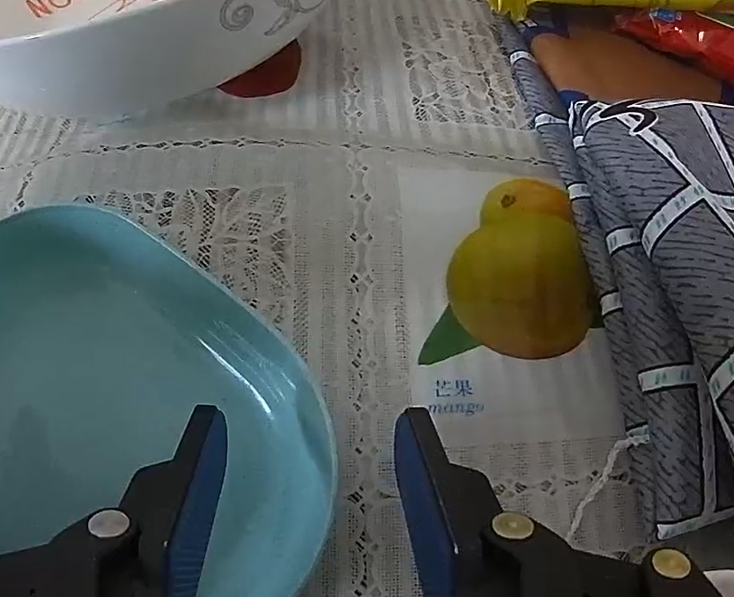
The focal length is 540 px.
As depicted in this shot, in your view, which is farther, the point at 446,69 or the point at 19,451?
the point at 446,69

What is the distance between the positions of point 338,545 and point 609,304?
0.109 meters

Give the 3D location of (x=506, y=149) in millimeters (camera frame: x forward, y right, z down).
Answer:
(202, 55, -57)

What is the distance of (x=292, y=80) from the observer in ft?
0.700

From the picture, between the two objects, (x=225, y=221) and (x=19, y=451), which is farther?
(x=225, y=221)

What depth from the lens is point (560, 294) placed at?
172mm

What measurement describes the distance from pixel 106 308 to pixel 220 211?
0.051 m

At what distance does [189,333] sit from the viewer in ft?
0.482

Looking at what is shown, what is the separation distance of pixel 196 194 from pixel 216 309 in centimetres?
5.7

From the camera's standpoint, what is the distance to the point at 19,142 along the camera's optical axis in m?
0.192

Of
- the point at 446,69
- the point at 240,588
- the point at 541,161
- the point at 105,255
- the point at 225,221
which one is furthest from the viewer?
the point at 446,69

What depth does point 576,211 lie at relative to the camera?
0.177 m

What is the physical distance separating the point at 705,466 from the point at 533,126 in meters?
0.147

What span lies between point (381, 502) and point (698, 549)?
0.338ft

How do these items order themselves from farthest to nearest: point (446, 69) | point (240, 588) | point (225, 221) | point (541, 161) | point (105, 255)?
point (446, 69), point (541, 161), point (225, 221), point (105, 255), point (240, 588)

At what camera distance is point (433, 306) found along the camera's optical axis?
16.9cm

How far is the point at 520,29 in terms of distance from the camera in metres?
0.229

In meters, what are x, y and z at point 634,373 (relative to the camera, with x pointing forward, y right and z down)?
(0.149, 0.081, 0.023)

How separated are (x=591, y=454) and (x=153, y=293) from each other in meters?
0.138

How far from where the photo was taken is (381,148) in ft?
0.635

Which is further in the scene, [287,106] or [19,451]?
[287,106]

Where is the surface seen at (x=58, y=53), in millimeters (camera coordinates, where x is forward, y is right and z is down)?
(131, -91, -74)

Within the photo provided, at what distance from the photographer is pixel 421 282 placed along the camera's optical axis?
0.561 ft
